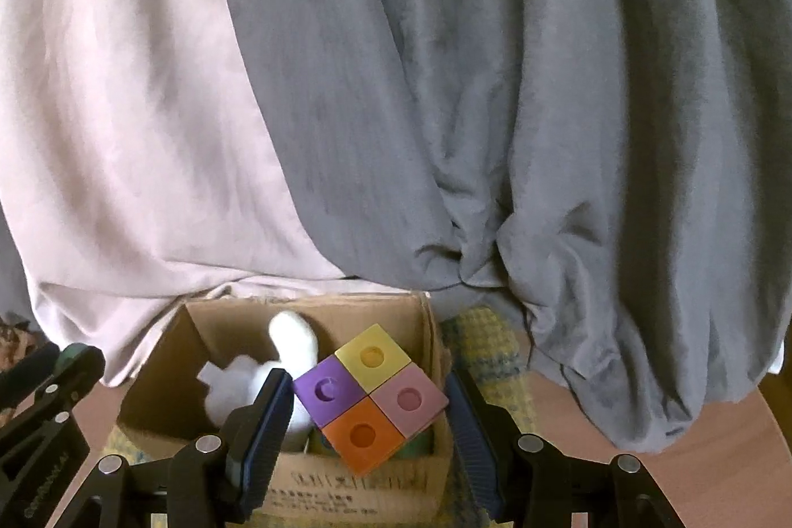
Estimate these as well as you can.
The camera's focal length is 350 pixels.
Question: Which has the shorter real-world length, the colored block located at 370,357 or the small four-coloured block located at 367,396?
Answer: the colored block

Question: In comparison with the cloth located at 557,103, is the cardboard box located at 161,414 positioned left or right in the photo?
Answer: left

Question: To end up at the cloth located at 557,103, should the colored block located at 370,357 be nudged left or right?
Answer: right

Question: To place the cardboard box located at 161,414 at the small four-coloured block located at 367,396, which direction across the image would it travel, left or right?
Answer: right

